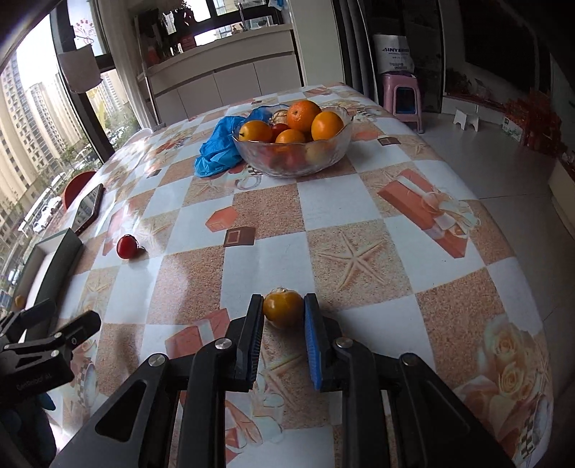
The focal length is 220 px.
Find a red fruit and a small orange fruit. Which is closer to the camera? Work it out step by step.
Red fruit: pixel (127, 247), depth ≈ 17.7 cm
Small orange fruit: pixel (283, 309), depth ≈ 10.6 cm
Comparison: 10.6 < 17.7
Answer: small orange fruit
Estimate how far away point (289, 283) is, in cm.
14.1
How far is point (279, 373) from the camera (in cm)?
10.6
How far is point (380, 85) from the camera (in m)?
1.114
